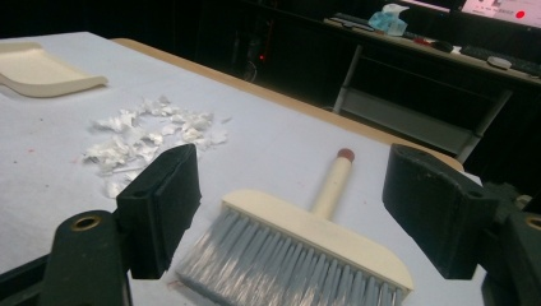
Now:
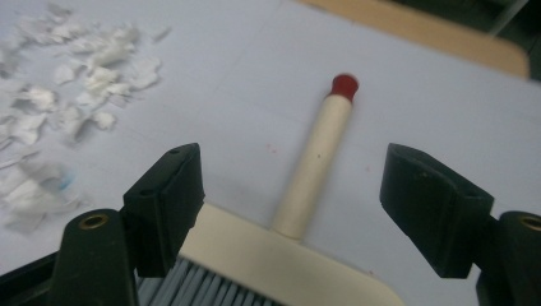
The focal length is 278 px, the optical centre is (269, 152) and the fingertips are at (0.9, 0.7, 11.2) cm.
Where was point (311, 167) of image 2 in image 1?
[330, 187]
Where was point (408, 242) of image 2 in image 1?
[411, 244]
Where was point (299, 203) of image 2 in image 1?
[326, 203]
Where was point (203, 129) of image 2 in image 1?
[256, 169]
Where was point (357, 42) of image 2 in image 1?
[350, 137]
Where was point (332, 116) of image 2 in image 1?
[341, 166]
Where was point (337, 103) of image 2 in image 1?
[343, 160]
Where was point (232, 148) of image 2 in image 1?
[275, 181]
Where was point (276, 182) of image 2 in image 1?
[307, 198]
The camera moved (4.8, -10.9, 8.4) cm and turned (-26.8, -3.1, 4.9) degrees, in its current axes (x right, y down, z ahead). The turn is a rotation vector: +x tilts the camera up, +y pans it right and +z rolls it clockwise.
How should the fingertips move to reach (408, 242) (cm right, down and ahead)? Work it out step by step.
In image 1: (411, 244)
Lens distortion: small
Without the rotation = (411, 244) rotated by (26.8, 3.1, -4.9) degrees = (428, 98)
Parallax in y = 98 - 242 = -144 px
Pixels from centre = 98 - 152 = -54 px
Depth = (focal length × move down - pixels from centre × move ahead) / parallax = (278 × (-10.9) - (-54) × 8.4) / (-144) = (-3030.2 - (-453.6)) / (-144) = -2576.6 / (-144) = 17.9 cm
Right of the camera = (x - centre x) × depth / focal length = (408 - 269) × 17.9 / 278 = 8.9 cm
Down from the camera = (y - centre y) × depth / focal length = (242 - 152) × 17.9 / 278 = 5.8 cm
Offset = (right, down, depth) - fingertips = (8.9, 5.8, 17.9) - (0.9, 0.7, 11.2) = (8.0, 5.1, 6.7) cm
Is that point where the fingertips would close? no
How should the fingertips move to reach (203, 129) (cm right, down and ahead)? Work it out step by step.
In image 1: (256, 169)
Lens distortion: small
Without the rotation = (256, 169) rotated by (26.8, 3.1, -4.9) degrees = (266, 33)
Parallax in y = 33 - 129 = -96 px
Pixels from centre = 33 - 152 = -119 px
Depth = (focal length × move down - pixels from centre × move ahead) / parallax = (278 × (-10.9) - (-119) × 8.4) / (-96) = (-3030.2 - (-999.6)) / (-96) = -2030.6 / (-96) = 21.2 cm
Right of the camera = (x - centre x) × depth / focal length = (203 - 269) × 21.2 / 278 = -5.0 cm
Down from the camera = (y - centre y) × depth / focal length = (129 - 152) × 21.2 / 278 = -1.8 cm
Offset = (right, down, depth) - fingertips = (-5.0, -1.8, 21.2) - (0.9, 0.7, 11.2) = (-5.9, -2.5, 10.0) cm
Is that point where the fingertips would close? no
